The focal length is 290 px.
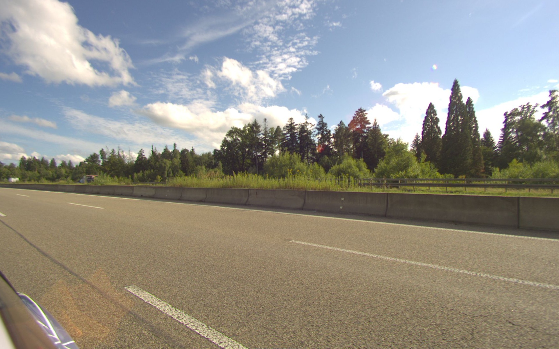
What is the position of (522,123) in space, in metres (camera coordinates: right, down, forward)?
(68.11, -13.53, 80.00)

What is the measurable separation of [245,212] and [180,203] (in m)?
6.52

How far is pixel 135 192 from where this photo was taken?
75.8ft

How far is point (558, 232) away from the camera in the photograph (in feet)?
23.0

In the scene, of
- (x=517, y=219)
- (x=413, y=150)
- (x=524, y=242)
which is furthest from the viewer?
(x=413, y=150)

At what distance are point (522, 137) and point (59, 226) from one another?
100342 mm

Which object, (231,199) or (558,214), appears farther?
(231,199)

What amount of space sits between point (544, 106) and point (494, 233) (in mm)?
94209

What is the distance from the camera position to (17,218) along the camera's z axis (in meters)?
11.2

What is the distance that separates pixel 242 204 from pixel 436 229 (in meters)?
9.21

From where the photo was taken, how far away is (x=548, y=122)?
74777mm

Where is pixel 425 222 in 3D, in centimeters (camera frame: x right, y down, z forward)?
(456, 143, 882)

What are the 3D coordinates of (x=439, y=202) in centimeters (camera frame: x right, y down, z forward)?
(509, 89, 899)

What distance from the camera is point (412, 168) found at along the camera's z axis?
120ft

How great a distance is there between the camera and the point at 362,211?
10.5 m

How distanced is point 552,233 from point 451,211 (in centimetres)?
225

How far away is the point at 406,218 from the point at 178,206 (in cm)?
1067

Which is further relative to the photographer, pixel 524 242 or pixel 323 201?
pixel 323 201

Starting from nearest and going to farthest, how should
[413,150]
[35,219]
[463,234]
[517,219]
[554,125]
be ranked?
[463,234] < [517,219] < [35,219] < [413,150] < [554,125]

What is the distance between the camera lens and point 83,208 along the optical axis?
1512 centimetres

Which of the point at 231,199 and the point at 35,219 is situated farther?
the point at 231,199

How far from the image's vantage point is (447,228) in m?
7.75

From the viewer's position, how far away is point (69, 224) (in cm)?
946
